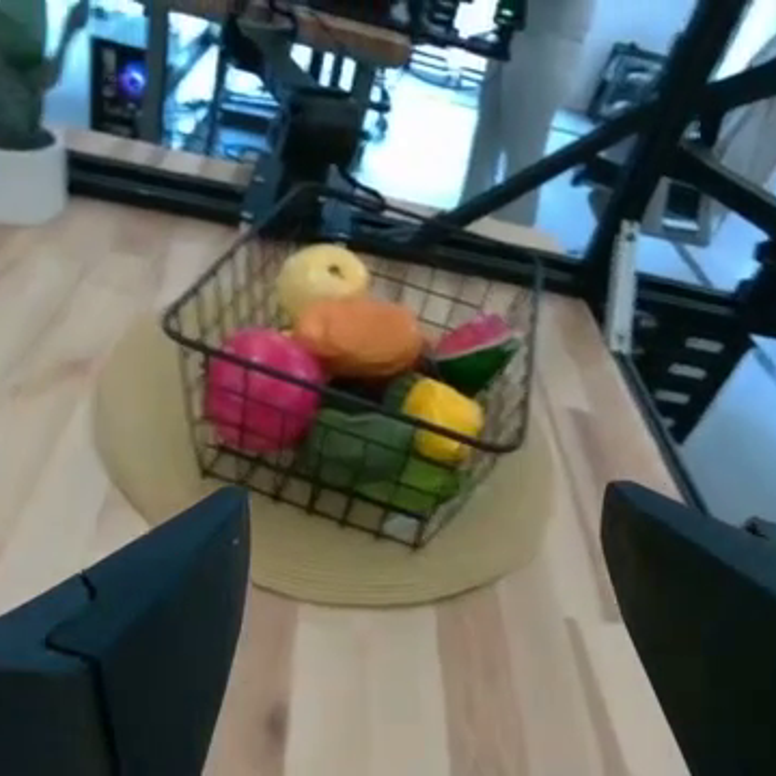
The watermelon slice seen at (x=473, y=352) and the pale yellow fruit seen at (x=324, y=272) are 13.4 centimetres apart.
To grasp the red apple, the gripper must open about 7.2 centimetres.
In this image, the depth of the watermelon slice seen at (x=473, y=352) is roughly 51.1 centimetres.
